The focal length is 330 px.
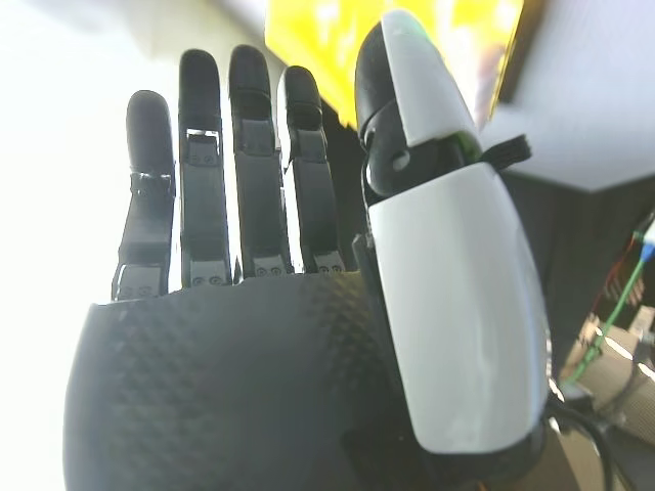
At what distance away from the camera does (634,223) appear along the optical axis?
2.497 feet

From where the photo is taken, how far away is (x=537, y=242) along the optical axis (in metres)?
0.770

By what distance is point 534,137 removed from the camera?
414mm
